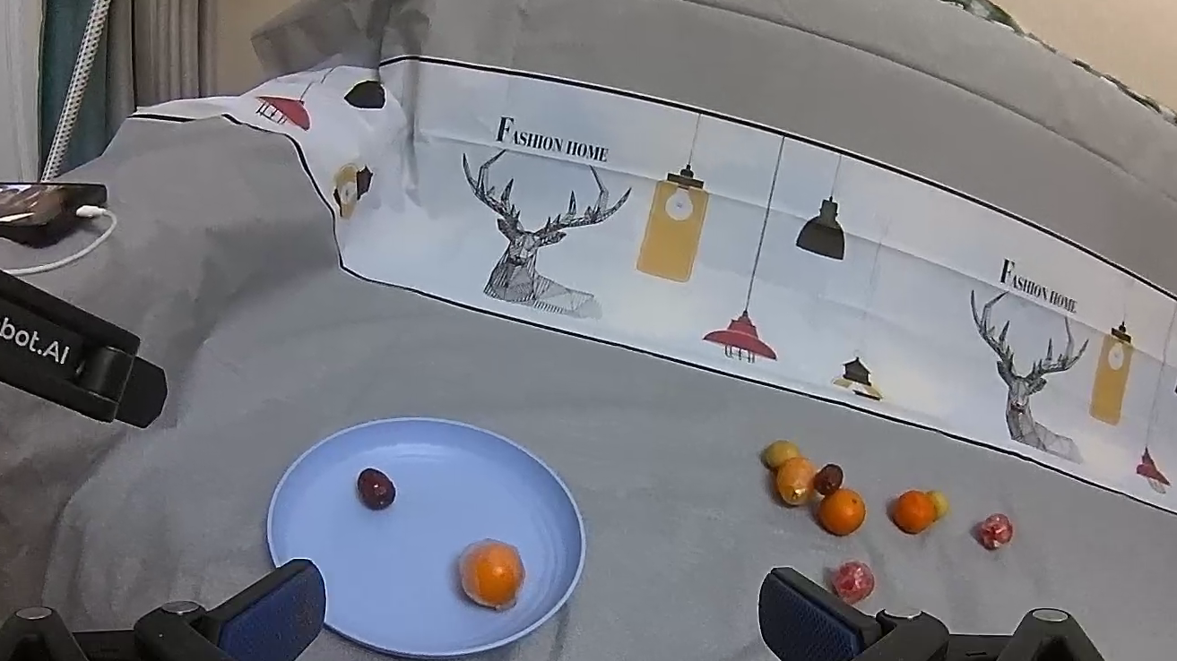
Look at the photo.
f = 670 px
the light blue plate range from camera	468 mm
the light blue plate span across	198 mm
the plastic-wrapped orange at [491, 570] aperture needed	39 mm
